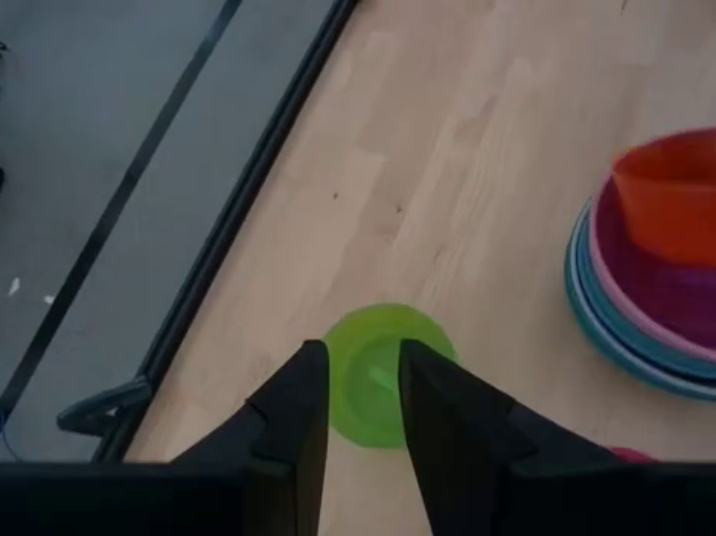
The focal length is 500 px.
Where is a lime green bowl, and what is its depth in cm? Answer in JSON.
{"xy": [384, 370], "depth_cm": 44.4}
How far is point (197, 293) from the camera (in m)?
0.520
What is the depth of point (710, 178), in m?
0.320
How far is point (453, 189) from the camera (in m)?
0.495
